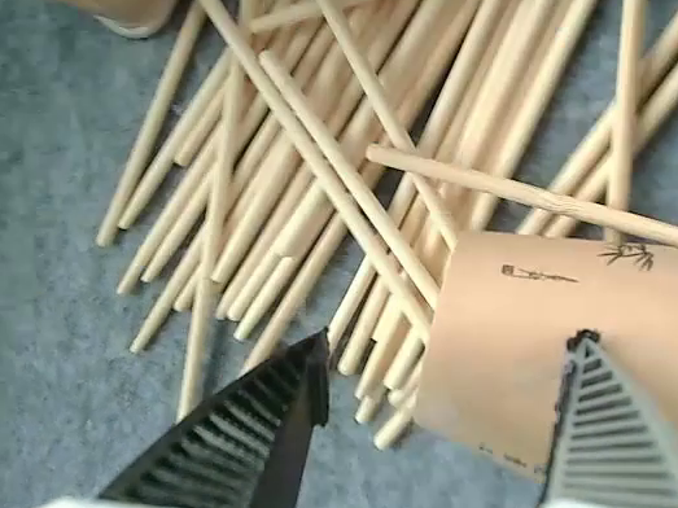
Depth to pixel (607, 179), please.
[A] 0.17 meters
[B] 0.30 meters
A
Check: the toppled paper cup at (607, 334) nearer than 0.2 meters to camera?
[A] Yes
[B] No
A
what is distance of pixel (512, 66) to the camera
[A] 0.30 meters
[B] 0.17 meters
B
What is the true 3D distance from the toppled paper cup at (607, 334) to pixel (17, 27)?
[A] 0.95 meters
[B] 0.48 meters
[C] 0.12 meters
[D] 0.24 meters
D
